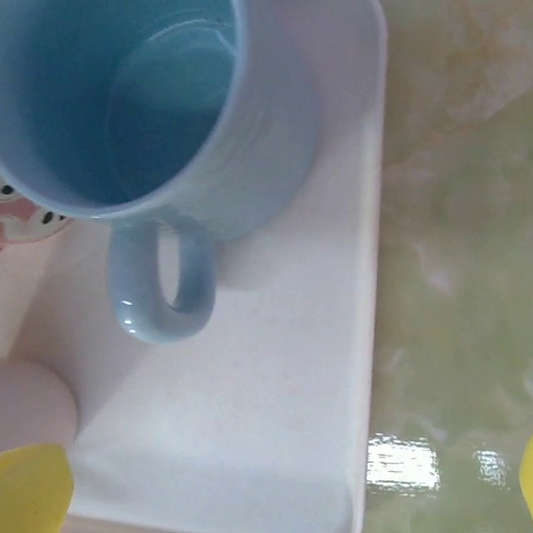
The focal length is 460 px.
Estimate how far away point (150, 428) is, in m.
0.224
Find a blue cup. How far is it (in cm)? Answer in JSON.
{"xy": [155, 117], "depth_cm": 20.6}
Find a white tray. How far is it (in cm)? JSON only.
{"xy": [219, 451], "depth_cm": 21.8}
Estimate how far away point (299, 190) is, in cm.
20.2
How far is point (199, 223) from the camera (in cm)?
16.2
